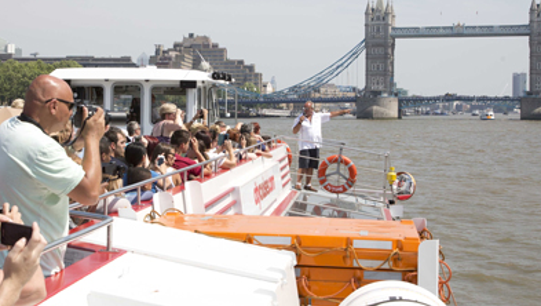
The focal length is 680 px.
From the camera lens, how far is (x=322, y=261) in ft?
17.2

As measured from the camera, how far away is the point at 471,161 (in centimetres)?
3080

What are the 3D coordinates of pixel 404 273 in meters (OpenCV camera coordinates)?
(0.99, 0.89, 5.22)

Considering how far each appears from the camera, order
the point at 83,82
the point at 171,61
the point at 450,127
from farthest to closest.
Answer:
the point at 450,127 → the point at 171,61 → the point at 83,82

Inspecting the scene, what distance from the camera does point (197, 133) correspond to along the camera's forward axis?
324 inches

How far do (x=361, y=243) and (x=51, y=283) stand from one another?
2889 millimetres

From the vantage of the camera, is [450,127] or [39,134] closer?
[39,134]

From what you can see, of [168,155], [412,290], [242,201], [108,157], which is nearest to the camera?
[412,290]

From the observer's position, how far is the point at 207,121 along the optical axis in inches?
434

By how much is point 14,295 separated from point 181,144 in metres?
5.14

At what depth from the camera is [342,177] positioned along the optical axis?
36.3 ft

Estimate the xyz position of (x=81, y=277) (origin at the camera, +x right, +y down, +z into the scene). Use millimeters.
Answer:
(-816, 541, 2909)

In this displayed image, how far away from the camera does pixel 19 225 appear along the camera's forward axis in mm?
2028

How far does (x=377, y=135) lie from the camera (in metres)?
56.4

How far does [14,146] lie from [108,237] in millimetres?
811

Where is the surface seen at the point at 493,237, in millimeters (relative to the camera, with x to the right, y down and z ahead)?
(4025, 1525, 12870)

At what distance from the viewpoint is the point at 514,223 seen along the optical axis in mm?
14476

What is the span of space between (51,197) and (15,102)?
13.6 ft

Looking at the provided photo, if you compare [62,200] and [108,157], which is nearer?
[62,200]

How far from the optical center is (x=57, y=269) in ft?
9.69

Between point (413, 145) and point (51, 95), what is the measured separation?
4080cm

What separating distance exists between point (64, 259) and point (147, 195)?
229 centimetres

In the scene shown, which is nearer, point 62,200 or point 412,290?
point 62,200
